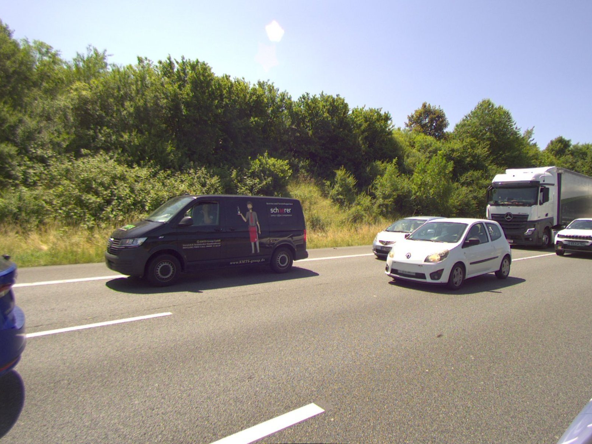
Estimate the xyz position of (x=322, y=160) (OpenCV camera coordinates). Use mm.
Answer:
(2372, -5198, 32153)

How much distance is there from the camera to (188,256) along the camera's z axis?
795 cm

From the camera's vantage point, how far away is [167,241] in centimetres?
763

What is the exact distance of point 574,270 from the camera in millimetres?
10170

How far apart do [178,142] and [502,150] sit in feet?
123

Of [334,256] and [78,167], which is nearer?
[334,256]

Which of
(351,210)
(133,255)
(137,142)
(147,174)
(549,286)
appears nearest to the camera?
(133,255)

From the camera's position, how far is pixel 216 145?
25.6 m

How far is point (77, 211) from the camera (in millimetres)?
15326

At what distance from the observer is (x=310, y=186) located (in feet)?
89.8

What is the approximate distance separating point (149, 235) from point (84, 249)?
5.78 meters

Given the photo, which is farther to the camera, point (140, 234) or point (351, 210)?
point (351, 210)

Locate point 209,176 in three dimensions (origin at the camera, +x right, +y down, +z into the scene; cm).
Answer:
(-484, -245, 2069)

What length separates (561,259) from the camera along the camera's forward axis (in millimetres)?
13002

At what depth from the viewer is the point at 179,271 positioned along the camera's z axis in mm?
7817

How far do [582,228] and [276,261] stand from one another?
1305 cm

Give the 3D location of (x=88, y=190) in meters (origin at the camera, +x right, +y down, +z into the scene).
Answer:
(-9.14, -1.33, 16.49)

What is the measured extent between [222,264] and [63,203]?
1115 centimetres

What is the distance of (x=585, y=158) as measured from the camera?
6946 centimetres

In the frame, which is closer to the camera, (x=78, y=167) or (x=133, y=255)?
(x=133, y=255)

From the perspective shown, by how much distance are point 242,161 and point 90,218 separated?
11546mm

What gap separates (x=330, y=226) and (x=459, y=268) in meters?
15.1

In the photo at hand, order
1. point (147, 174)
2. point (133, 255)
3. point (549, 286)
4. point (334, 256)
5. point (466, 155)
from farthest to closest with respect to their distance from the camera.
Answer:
point (466, 155) → point (147, 174) → point (334, 256) → point (549, 286) → point (133, 255)
